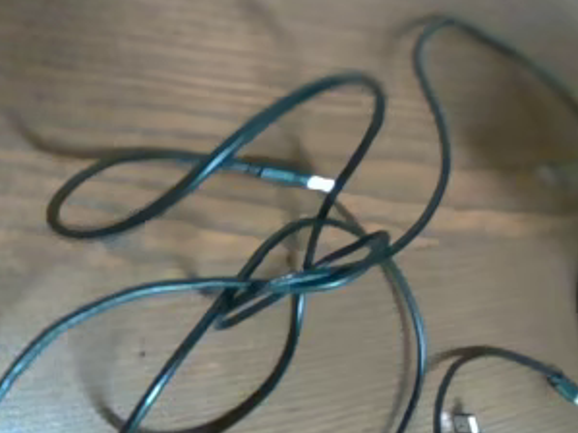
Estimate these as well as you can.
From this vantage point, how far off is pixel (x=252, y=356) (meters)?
0.319 m
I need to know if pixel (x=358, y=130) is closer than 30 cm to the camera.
nope
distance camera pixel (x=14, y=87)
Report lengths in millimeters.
274 mm
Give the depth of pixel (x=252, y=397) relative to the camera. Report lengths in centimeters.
31.6 cm
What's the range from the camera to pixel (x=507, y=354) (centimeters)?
41.4 cm
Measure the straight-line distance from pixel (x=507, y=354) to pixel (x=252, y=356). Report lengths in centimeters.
19.0 cm
